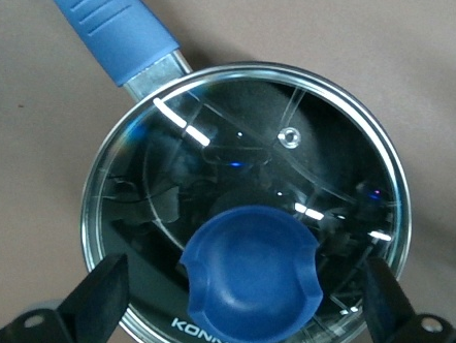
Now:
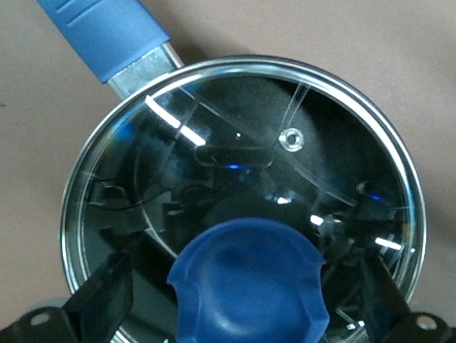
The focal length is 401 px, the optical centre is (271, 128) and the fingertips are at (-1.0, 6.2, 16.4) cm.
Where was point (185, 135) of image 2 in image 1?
[190, 134]
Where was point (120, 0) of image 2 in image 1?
[136, 12]
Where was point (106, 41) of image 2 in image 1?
[123, 49]
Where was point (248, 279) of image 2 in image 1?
[251, 260]
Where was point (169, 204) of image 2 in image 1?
[181, 194]
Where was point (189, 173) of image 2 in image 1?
[195, 169]
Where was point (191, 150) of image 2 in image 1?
[198, 148]
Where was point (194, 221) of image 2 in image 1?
[203, 210]
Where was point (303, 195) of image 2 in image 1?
[300, 190]
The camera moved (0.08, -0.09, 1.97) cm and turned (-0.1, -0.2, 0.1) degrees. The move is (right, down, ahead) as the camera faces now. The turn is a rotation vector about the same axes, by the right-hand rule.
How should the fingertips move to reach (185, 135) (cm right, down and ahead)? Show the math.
Same point in image 1: (190, 134)
Lens distortion: small
Without the rotation = (190, 134) rotated by (0.1, 0.2, -0.1) degrees = (191, 133)
Parallax in x = 191 - 185 = 6 px, too small to triangulate
Depth ≈ 19.0 cm
Right of the camera = (x - centre x) × depth / focal length = (185 - 271) × 19.0 / 401 = -4.1 cm
Down from the camera = (y - centre y) × depth / focal length = (135 - 128) × 19.0 / 401 = 0.3 cm
From the fingertips = (right, down, depth) - fingertips = (-4.1, 0.3, 19.0) - (-1.0, 6.2, 16.4) = (-3.1, -5.9, 2.6) cm
Would closing now pinch that exact spot? no
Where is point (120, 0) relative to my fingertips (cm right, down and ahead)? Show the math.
Same point in image 1: (136, 12)
Lens distortion: small
Without the rotation = (136, 12) rotated by (0.1, 0.2, -0.1) degrees = (137, 12)
Parallax in x = 137 - 120 = 17 px
Pixels from centre = 137 - 271 = -134 px
Depth = (focal length × move right - pixels from centre × move ahead) / parallax = (401 × 0.08 - (-134) × 1.97) / 17 = (32.08 - (-263.98)) / 17 = 296.06 / 17 = 17.4 cm
Right of the camera = (x - centre x) × depth / focal length = (120 - 271) × 17.4 / 401 = -6.6 cm
Down from the camera = (y - centre y) × depth / focal length = (0 - 128) × 17.4 / 401 = -5.6 cm
From the fingertips = (right, down, depth) - fingertips = (-6.6, -5.6, 17.4) - (-1.0, 6.2, 16.4) = (-5.6, -11.8, 1.0) cm
Would closing now pinch that exact spot? no
